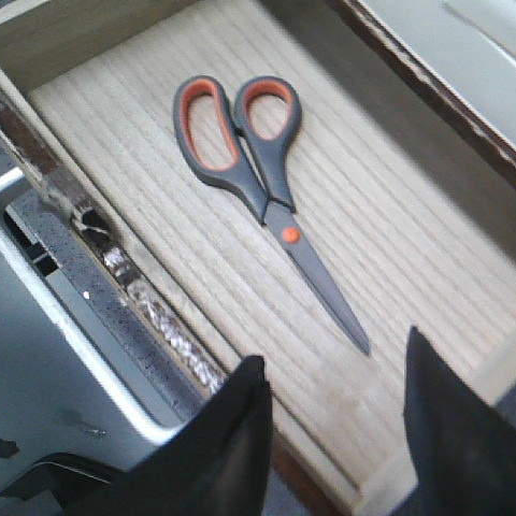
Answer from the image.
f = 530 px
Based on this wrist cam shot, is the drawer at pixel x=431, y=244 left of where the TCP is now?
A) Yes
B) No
B)
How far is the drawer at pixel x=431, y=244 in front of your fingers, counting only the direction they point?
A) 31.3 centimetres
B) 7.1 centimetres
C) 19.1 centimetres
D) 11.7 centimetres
C)
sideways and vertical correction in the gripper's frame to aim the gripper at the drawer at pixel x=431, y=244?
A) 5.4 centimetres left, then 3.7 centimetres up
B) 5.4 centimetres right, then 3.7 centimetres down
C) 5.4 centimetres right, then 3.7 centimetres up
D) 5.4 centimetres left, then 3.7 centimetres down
B)
